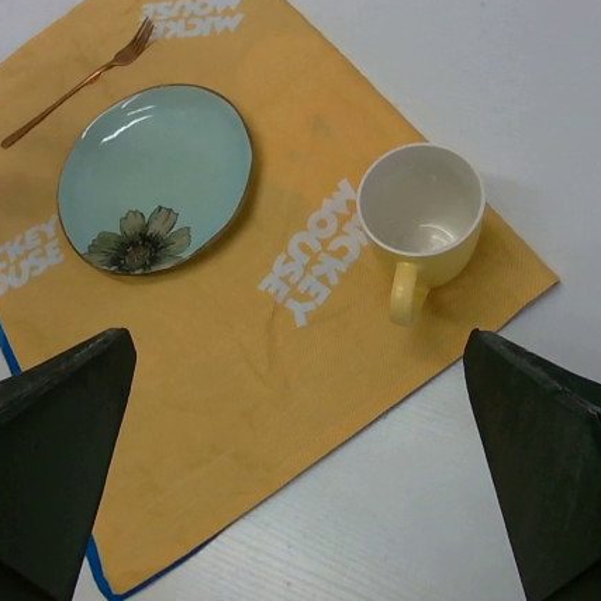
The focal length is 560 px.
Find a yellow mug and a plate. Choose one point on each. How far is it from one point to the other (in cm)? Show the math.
Yellow mug: pixel (420, 200), depth ≈ 41.2 cm
Plate: pixel (154, 179), depth ≈ 52.4 cm
Gap across the image ≈ 22.8 cm
Depth gap = 52.4 − 41.2 = 11.2 cm
Total distance = √(gap across the image² + depth gap²) = √(22.8² + 11.2²) = 25.4 cm
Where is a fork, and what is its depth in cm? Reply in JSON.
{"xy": [133, 51], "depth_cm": 59.7}
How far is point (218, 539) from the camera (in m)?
0.403
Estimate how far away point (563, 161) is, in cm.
43.8
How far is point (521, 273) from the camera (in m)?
0.414
